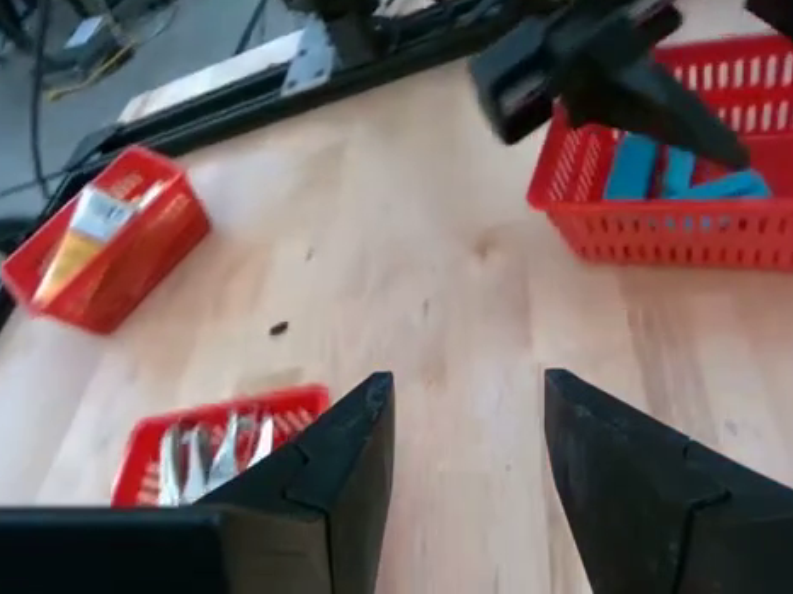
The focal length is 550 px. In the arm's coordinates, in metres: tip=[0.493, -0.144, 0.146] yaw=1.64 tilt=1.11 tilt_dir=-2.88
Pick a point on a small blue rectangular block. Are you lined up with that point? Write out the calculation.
Small blue rectangular block: pixel (673, 179)
Going straight down, the gripper lands at: (577, 581)
Gap right in the picture: about 0.087 m
Gap up in the picture: about 0.175 m
Picture right, in the arm's axes = (cos(yaw), sin(yaw)) = (cos(1.64), sin(1.64)) = (-0.069, 0.998)
Picture up, in the arm's axes = (-sin(yaw), cos(yaw)) = (-0.998, -0.069)
Move = gap right * picture right + gap up * picture up = 0.087 * (-0.069, 0.998) + 0.175 * (-0.998, -0.069) = (-0.181, 0.075) m
New position = tip + move = (0.493, -0.144) + (-0.181, 0.075) = (0.312, -0.069) m
Length of the move = sqrt((-0.181)^2 + 0.075^2) = 0.196 m
Lined up (within 0.02 m)? 0.196 >= 0.02, so no
